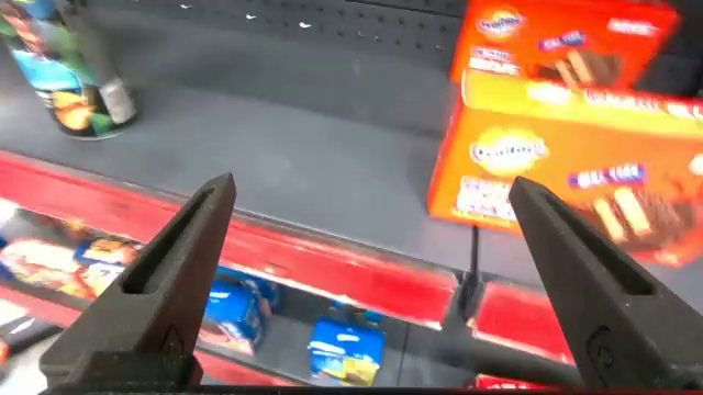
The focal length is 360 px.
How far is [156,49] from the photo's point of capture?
43.5 centimetres

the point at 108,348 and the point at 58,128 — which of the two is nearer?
the point at 108,348

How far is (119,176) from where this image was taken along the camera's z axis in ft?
0.950

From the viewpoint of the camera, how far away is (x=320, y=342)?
1.629 feet

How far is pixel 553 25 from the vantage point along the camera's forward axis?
344 mm

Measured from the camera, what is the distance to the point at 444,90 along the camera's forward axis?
394 mm

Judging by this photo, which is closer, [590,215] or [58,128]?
[590,215]

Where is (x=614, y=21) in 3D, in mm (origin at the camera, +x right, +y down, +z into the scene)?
(244, -161, 327)

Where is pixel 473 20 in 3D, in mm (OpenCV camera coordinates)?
(127, -179, 362)

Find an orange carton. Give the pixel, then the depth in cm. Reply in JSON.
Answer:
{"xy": [571, 166], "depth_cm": 21.2}

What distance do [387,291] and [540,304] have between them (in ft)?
0.329

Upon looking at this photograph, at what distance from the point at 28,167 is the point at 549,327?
0.422 meters

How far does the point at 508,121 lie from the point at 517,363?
1.811ft

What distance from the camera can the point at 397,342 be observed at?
0.620 metres

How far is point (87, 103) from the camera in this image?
0.299 m

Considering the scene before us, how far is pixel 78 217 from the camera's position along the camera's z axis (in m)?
0.305

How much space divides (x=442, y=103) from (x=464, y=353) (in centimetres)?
44.6

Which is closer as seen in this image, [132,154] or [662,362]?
[662,362]
